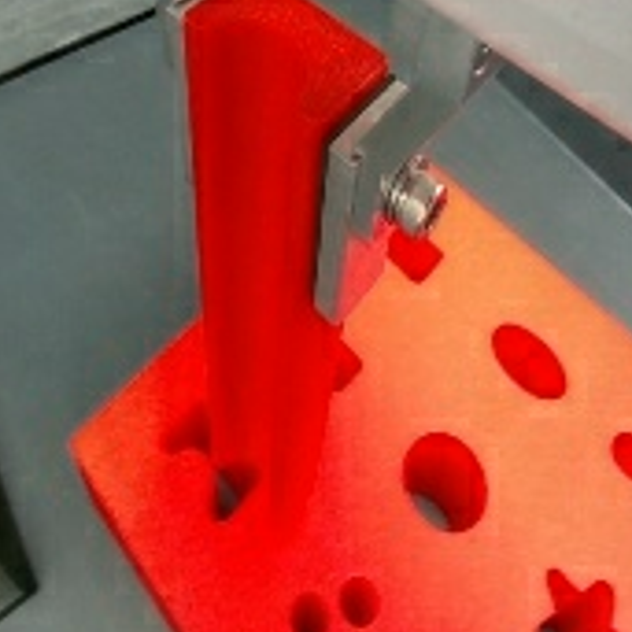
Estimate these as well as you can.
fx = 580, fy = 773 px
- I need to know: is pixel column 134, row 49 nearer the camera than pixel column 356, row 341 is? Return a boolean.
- False
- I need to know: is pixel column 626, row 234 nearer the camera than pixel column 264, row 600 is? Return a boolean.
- False
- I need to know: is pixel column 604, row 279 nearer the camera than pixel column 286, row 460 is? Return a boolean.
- False
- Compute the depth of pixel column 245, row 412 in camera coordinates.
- 20.7 centimetres
